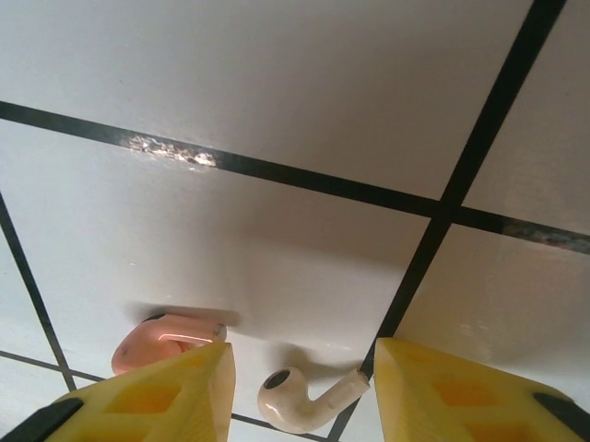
In image pixel coordinates, with x growing rightward, does the pink earbud near (166, 339) have a smaller x value than the cream earbud near (304, 402)? Answer in JSON.
Answer: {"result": "yes"}
If the cream earbud near (304, 402) were shoved straight toward the pink earbud near (166, 339), which way would it slide in the camera's view, left or right? Answer in JSON.
Answer: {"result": "left"}
